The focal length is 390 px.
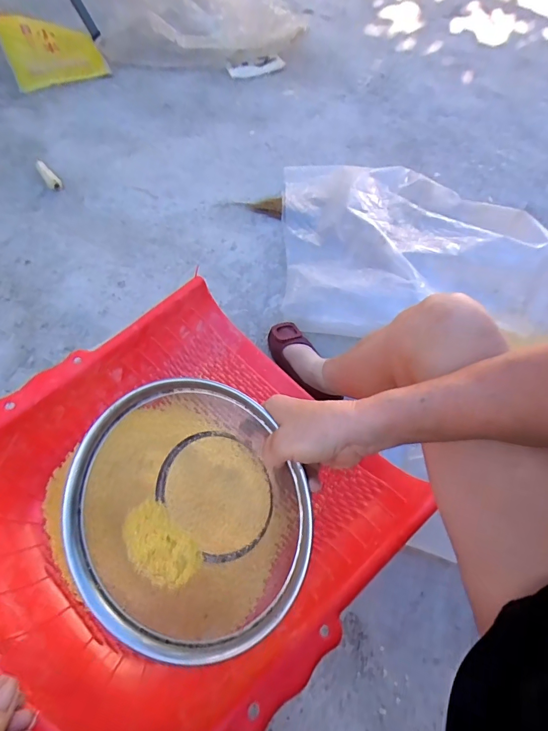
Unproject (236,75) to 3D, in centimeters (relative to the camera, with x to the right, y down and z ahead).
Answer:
(-13.4, -103.7, 139.6)

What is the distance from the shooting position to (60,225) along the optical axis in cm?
100.1

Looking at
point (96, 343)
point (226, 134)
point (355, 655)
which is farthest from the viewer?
point (226, 134)

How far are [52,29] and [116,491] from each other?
1622 millimetres

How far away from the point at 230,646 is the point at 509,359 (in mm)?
331

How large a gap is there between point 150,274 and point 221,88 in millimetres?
867

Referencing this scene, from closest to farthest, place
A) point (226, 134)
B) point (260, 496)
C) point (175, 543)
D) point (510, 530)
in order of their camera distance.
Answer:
point (510, 530) → point (175, 543) → point (260, 496) → point (226, 134)

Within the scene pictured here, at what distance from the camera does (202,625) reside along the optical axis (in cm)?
45.3

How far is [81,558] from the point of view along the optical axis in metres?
0.387

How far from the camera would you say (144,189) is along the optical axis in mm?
1047

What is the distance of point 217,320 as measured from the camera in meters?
0.668

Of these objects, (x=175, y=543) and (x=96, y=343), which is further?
(x=96, y=343)

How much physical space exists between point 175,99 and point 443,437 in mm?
1462

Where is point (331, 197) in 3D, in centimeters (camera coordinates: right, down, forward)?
(15.5, -45.6, 106.3)

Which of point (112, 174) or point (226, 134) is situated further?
point (226, 134)

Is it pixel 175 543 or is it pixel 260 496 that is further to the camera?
pixel 260 496

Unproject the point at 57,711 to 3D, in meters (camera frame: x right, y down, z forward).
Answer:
(-0.183, 0.293, 0.331)

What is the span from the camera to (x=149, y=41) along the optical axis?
1.348 meters

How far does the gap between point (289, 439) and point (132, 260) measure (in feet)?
2.563

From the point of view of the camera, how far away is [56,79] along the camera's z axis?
1284 mm

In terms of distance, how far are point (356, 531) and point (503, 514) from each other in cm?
20.4

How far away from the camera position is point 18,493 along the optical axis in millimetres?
488

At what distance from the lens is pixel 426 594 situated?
66.6 cm
